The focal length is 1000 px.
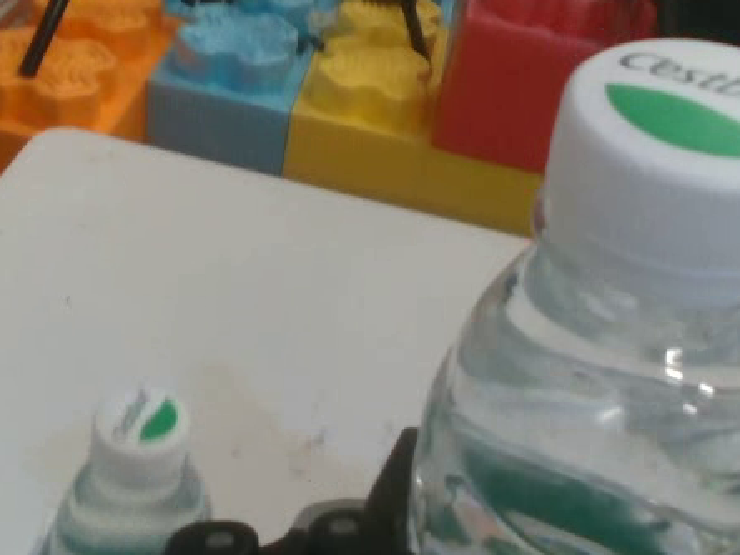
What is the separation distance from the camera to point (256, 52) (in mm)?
1083

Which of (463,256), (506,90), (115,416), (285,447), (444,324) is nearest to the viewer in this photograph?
(115,416)

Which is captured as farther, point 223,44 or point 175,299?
point 223,44

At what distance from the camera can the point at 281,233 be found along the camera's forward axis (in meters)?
0.737

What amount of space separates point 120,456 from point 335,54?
0.837 m

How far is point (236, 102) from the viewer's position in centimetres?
106.0

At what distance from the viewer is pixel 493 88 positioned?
3.320ft

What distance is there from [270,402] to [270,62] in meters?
0.561

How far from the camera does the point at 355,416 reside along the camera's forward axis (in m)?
0.612

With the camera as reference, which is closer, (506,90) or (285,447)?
(285,447)

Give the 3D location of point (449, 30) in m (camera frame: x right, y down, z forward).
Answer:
(0.095, -0.295, 1.210)

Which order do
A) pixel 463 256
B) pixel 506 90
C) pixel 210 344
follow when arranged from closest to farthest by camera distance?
pixel 210 344 < pixel 463 256 < pixel 506 90

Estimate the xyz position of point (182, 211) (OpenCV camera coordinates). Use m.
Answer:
(-0.137, -0.048, 0.732)

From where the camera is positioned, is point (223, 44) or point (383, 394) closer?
point (383, 394)

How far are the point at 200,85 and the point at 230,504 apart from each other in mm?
625

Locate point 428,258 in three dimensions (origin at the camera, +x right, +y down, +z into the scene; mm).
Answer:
(43, -14, 749)

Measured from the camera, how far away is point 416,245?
2.489 feet

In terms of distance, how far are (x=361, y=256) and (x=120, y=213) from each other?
17.5 cm

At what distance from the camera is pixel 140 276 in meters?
0.670

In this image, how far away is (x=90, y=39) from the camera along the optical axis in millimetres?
1080

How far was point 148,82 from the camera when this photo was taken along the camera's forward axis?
1.060 metres

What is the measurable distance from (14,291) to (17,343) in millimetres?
46

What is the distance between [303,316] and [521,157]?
457 millimetres
